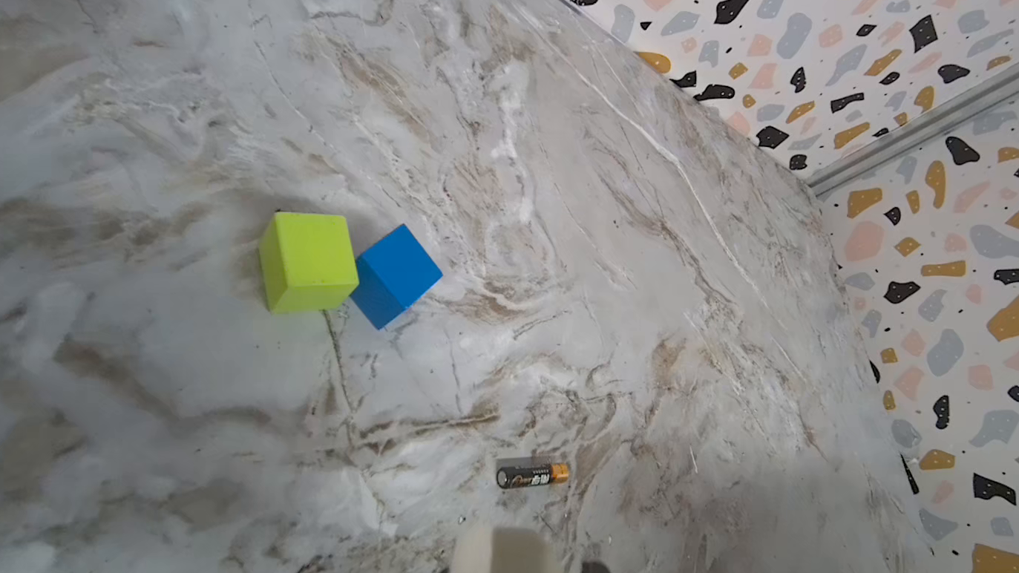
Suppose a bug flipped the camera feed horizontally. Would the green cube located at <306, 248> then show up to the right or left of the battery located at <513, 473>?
Right

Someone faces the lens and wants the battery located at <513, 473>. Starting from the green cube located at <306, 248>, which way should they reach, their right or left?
Left

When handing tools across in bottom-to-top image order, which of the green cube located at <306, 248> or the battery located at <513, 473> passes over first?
The battery

